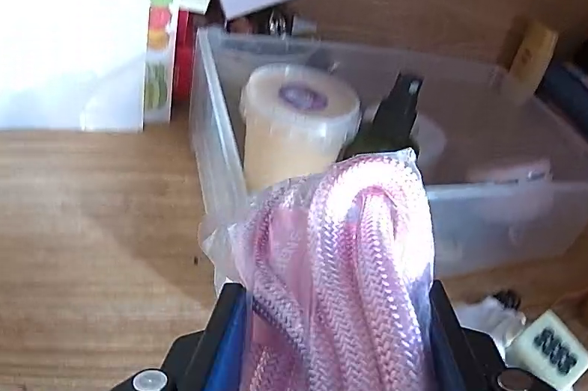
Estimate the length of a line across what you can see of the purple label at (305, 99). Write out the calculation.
Physical size ≈ 2.8 cm
Edge pixels: (281, 87), (324, 108)
Size in pixels = √((324 - 281)² + (108 - 87)²) = 48 px
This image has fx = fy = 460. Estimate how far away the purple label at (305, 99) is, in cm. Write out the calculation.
Distance = focal length · physical size / size in pixels = 460 · 2.8 / 48 = 26.8 cm
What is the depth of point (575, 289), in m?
0.288
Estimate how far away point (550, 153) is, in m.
0.329
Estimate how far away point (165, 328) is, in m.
0.198
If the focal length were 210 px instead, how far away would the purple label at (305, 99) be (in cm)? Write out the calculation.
Distance = focal length · physical size / size in pixels = 210 · 2.8 / 48 = 12.2 cm
